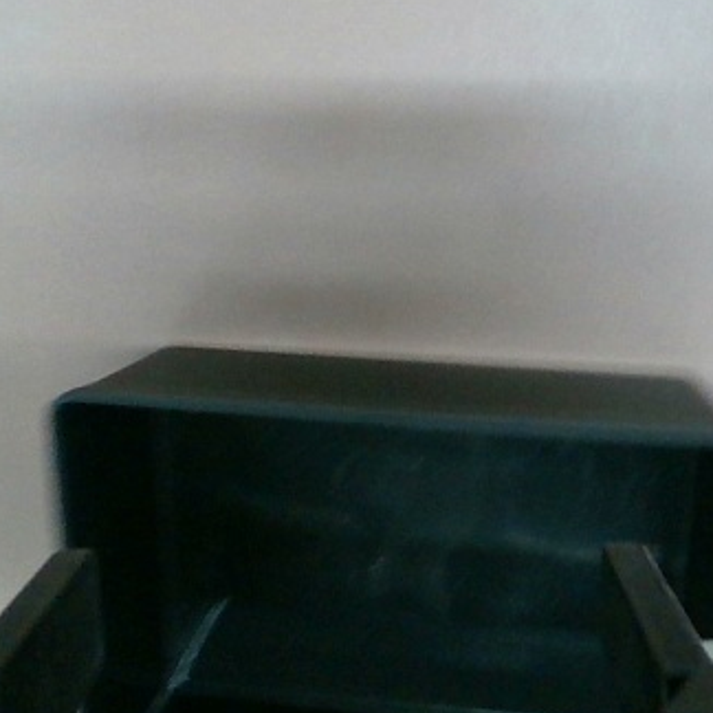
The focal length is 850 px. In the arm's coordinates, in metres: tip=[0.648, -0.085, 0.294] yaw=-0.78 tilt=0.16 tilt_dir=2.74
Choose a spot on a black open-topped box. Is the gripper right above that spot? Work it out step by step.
Black open-topped box: at (346, 544)
Going straight down, the gripper lands at: (464, 264)
Offset right in the picture ≈ -0.068 m
Offset up in the picture ≈ -0.164 m
Picture right, in the arm's axes = (cos(yaw), sin(yaw)) = (cos(-0.78), sin(-0.78)) = (0.711, -0.703)
Picture up, in the arm's axes = (-sin(yaw), cos(yaw)) = (0.703, 0.711)
Move = offset right × picture right + offset up × picture up = -0.068 × (0.711, -0.703) + (-0.164) × (0.703, 0.711) = (-0.164, -0.069) m
Goal = tip + move = (0.648, -0.085) + (-0.164, -0.069) = (0.484, -0.154) m
Distance to move = √((-0.164)² + (-0.069)²) = 0.178 m
Lined up (within 0.02 m)? 0.178 ≥ 0.02, so no
